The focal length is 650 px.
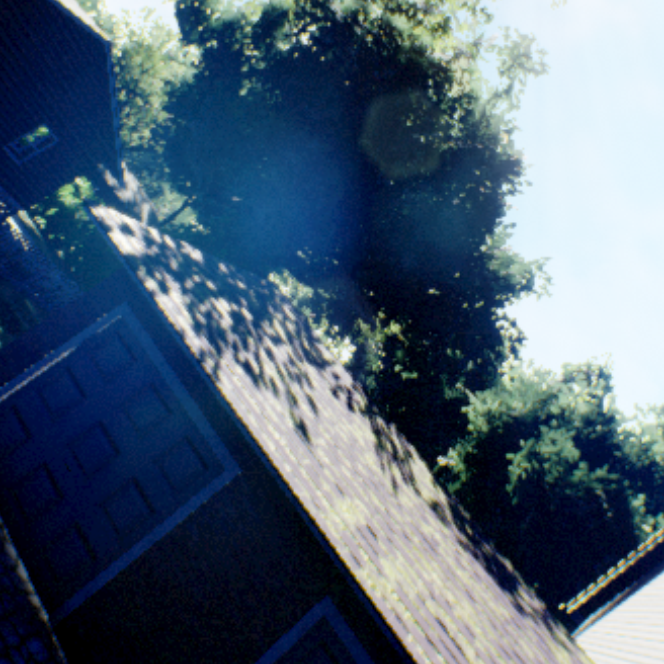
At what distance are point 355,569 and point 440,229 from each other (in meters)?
35.2

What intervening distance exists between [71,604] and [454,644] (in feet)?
16.5

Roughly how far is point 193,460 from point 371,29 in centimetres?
2969

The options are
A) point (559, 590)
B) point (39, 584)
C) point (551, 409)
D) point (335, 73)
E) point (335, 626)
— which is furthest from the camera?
point (551, 409)

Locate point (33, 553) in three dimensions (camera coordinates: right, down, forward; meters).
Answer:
(-4.09, 2.94, 9.91)

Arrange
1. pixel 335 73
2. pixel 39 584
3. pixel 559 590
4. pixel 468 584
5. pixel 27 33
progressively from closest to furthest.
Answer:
pixel 39 584, pixel 468 584, pixel 27 33, pixel 335 73, pixel 559 590

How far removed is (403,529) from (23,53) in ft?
59.7

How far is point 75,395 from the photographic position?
35.0 feet

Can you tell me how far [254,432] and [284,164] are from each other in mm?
30240

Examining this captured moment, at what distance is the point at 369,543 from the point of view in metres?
8.99

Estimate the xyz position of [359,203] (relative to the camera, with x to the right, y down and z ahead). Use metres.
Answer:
(1.67, -7.76, 37.63)

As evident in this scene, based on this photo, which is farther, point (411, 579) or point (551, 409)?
point (551, 409)

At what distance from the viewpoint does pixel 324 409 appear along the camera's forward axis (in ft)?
38.9

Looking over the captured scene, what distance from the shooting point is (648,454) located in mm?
47808

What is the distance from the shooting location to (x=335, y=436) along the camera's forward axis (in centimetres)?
1119

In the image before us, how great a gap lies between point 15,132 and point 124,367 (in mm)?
14987

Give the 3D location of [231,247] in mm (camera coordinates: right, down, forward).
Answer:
(-5715, -5058, 37518)

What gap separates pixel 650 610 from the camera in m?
13.7

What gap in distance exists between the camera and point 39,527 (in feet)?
32.9

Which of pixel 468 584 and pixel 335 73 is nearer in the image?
pixel 468 584

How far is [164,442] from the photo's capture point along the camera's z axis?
403 inches

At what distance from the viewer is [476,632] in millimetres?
9615
